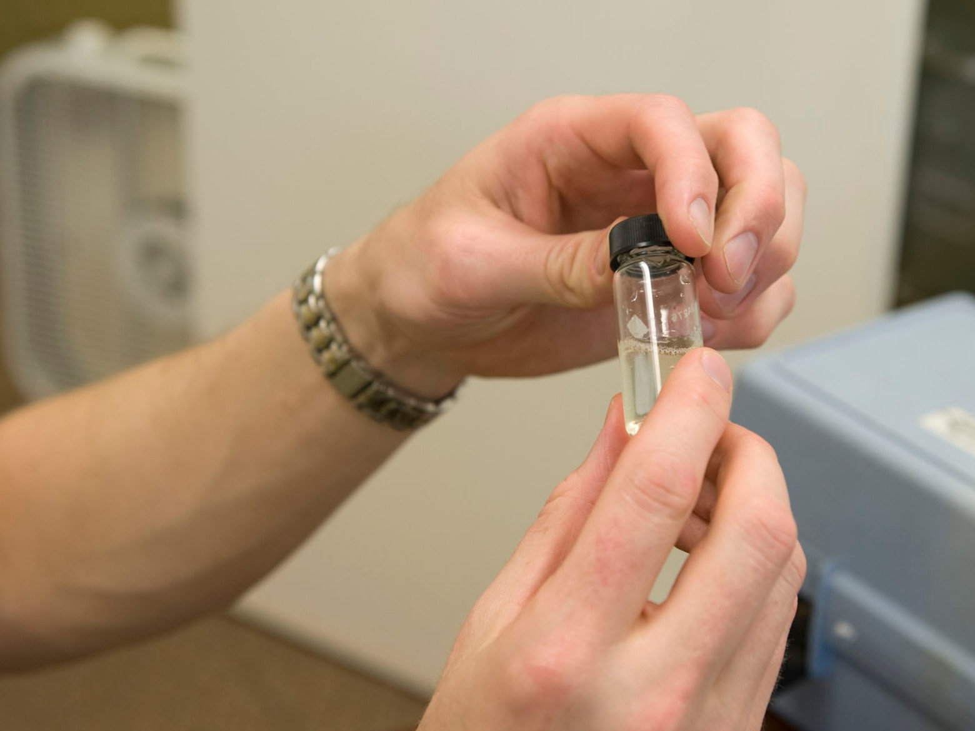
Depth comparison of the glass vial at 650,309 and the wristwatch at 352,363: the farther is the wristwatch.
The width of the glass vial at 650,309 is 2 centimetres.
